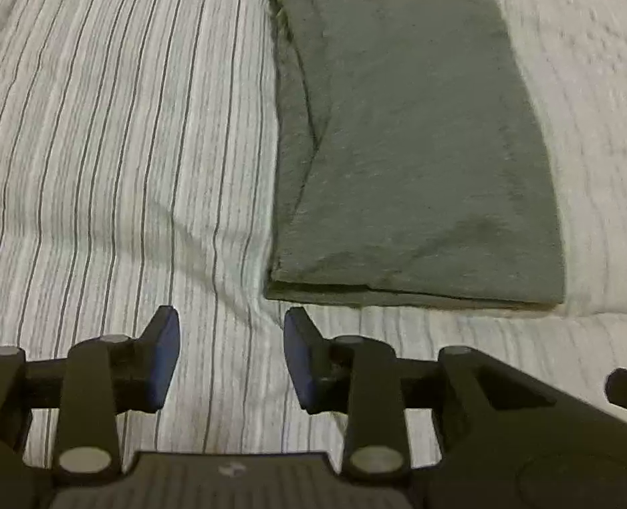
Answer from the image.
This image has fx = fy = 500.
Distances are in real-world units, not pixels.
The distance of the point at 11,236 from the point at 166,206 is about 4 inches.
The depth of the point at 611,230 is 14 inches.
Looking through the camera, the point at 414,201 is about 13 inches away.
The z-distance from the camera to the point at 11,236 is 10 inches.
